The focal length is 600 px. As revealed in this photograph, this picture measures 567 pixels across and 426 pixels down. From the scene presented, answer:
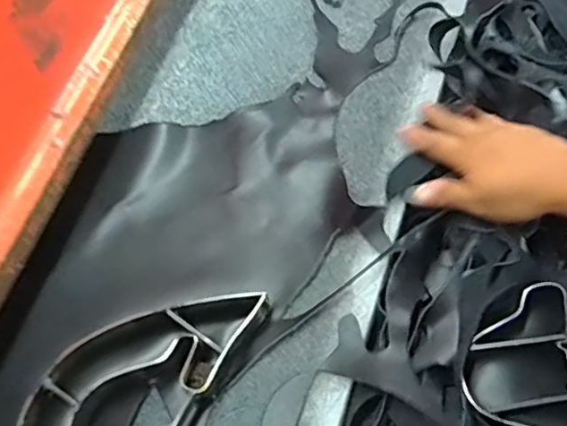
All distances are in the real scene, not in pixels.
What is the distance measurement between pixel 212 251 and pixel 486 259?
0.761 feet

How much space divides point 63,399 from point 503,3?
52.1 centimetres

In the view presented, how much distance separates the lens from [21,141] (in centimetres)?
49.3

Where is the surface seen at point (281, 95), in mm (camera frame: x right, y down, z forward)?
(0, -115, 606)

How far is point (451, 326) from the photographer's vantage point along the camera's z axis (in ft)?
1.532

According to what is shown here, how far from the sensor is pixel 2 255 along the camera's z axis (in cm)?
47.2

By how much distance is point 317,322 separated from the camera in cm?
48.3

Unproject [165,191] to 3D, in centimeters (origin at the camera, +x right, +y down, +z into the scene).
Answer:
(-10.5, -1.8, 55.7)

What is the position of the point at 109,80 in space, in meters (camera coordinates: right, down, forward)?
(-0.152, -0.116, 0.554)

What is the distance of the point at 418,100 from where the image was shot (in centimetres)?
58.2

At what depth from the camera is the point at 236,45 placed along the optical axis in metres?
0.648

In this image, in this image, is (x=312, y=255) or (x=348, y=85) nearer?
(x=312, y=255)

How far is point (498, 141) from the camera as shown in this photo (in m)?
0.489

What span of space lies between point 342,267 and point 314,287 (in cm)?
3.0

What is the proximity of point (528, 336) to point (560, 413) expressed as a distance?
2.45 inches

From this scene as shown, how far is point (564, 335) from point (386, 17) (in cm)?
37.2

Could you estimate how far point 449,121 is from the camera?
1.757 ft

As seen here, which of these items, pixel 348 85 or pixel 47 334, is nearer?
pixel 47 334

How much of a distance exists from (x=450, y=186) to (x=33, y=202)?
0.336 m

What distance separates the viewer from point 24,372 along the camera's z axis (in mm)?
498
